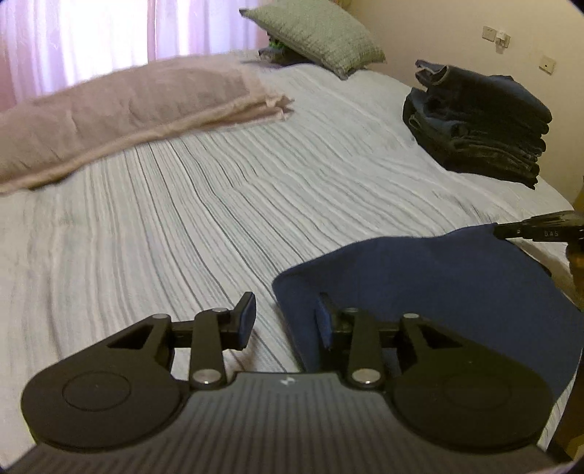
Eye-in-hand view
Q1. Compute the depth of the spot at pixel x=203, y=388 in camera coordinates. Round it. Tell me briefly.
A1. Roughly 6 cm from the viewpoint.

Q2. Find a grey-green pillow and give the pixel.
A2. x=318, y=32

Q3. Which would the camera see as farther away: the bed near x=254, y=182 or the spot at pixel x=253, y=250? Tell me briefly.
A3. The bed near x=254, y=182 is more distant.

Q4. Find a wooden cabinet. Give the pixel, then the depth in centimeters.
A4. This photo doesn't show any wooden cabinet.

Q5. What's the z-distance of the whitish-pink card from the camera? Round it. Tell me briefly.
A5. I don't see a whitish-pink card.

